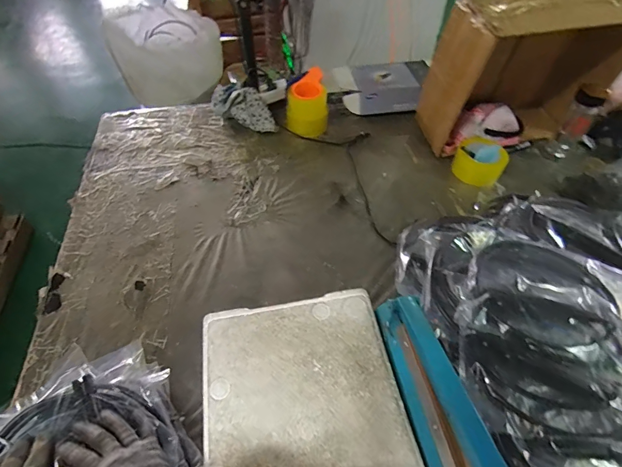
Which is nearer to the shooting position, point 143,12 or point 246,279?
point 246,279

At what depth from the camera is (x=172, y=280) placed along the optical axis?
718 millimetres

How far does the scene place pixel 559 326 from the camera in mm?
558

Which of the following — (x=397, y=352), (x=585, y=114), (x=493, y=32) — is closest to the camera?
(x=397, y=352)

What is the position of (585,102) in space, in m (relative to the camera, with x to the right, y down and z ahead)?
(0.653, -0.313, 0.856)

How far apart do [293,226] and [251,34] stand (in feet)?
2.85

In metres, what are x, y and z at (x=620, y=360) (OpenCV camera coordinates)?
(0.457, 0.187, 0.531)

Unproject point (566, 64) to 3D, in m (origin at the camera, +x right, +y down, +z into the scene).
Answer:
(0.697, -0.462, 0.981)

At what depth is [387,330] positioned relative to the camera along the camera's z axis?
588 mm

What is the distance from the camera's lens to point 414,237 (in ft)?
2.43

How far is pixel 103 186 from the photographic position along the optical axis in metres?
0.87

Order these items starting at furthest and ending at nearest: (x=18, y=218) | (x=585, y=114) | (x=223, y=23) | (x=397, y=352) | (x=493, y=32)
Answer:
(x=223, y=23) > (x=18, y=218) > (x=585, y=114) > (x=493, y=32) > (x=397, y=352)

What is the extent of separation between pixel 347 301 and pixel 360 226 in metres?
0.23

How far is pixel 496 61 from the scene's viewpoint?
0.92m

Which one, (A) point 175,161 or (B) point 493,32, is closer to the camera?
(B) point 493,32

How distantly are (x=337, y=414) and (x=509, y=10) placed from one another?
79.8 centimetres

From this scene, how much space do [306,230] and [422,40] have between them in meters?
1.19

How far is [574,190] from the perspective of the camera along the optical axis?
841mm

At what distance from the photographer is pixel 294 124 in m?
0.98

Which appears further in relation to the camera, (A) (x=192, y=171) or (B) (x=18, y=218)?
(B) (x=18, y=218)

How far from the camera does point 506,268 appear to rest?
2.019ft

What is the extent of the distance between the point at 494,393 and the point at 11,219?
1.98m

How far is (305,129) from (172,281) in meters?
0.54
